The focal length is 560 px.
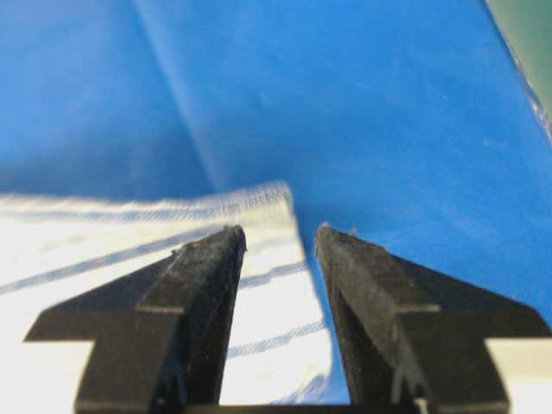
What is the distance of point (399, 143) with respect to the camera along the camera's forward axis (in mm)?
275

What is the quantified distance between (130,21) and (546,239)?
22.9 cm

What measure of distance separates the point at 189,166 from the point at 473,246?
139 mm

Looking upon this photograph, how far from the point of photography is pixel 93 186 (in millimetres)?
255

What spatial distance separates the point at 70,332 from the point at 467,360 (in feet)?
0.187

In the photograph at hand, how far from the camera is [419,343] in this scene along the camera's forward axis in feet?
0.268

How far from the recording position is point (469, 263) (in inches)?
10.41

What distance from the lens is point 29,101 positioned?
0.261m

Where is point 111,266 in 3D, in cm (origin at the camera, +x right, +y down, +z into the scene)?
(-7.1, 2.3, 24.7)

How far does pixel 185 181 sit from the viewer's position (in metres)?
0.260

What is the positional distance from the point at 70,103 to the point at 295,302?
0.459 ft

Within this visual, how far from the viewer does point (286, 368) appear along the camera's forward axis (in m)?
0.243

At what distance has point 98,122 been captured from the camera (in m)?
0.262

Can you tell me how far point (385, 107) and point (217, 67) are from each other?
86mm

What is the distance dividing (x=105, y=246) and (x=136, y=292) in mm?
159

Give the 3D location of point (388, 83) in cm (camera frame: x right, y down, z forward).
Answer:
(5.9, -6.6, 28.3)

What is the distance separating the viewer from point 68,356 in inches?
3.01

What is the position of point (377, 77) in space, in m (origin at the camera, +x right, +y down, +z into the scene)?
(0.053, -0.070, 0.283)
